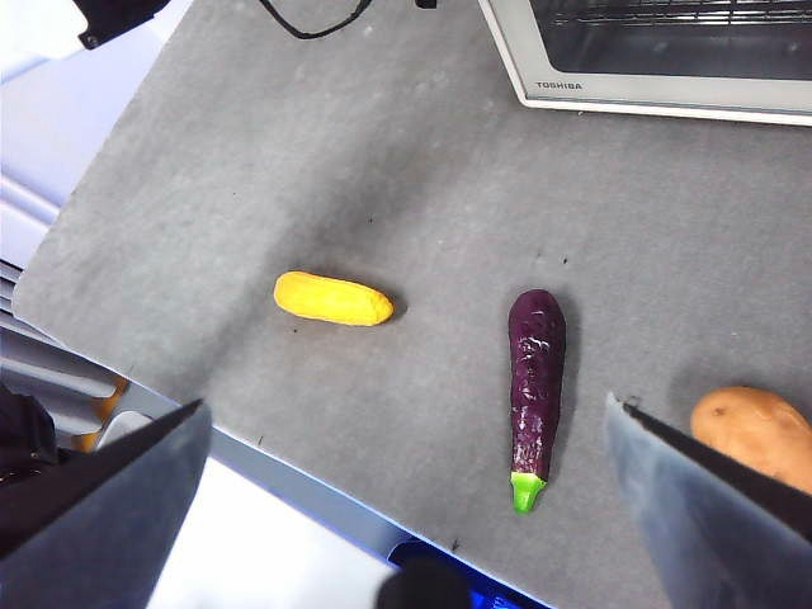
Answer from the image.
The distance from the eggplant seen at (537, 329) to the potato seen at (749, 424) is 0.152 meters.
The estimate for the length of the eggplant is 0.155 meters.
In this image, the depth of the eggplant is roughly 0.437 meters.
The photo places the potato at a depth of 0.339 meters.
